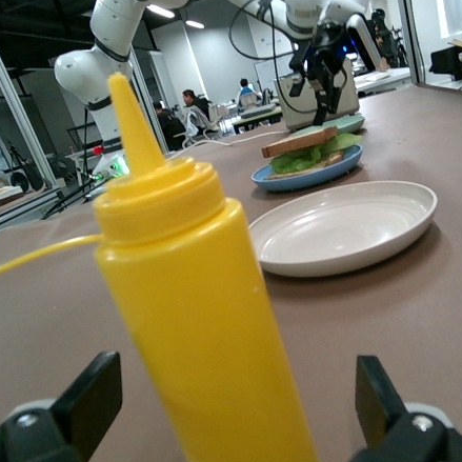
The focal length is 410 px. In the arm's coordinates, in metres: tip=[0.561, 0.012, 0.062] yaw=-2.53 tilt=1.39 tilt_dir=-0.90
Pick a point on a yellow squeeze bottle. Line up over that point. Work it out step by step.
Yellow squeeze bottle: at (193, 308)
Spot straight below the gripper: (241, 363)
Offset right in the image ≈ -0.002 m
Offset up in the image ≈ -0.023 m (measured parallel to the ground, though from here the point appears above the landing spot)
Image right, in the arm's axes = (cos(yaw), sin(yaw)) = (cos(-2.53), sin(-2.53)) = (-0.819, -0.574)
Image up, in the arm's axes = (-sin(yaw), cos(yaw)) = (0.574, -0.819)
Move = offset right * image right + offset up * image up = -0.002 * (-0.819, -0.574) + (-0.023) * (0.574, -0.819) = (-0.012, 0.020) m
Target = tip + move = (0.561, 0.012) + (-0.012, 0.020) = (0.549, 0.032) m
Length of the move = sqrt((-0.012)^2 + 0.020^2) = 0.023 m
Lined up to begin with (within 0.02 m)? 0.023 >= 0.02, so no
